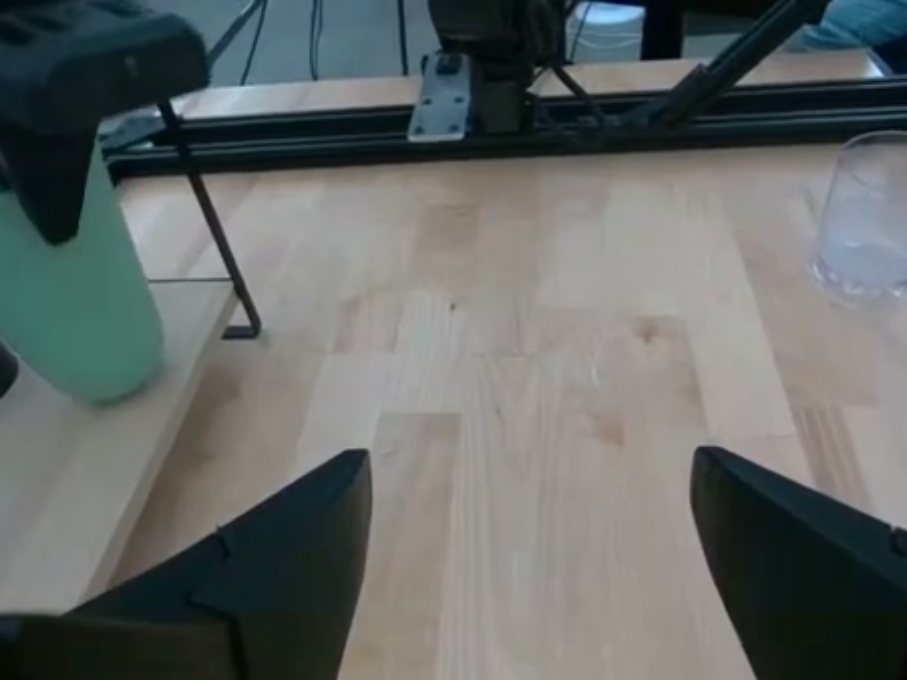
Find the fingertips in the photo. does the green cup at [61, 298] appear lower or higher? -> Higher.
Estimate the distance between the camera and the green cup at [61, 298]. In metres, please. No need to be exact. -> About 0.28 m.
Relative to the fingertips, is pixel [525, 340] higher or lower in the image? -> Higher.
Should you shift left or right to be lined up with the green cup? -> Left!
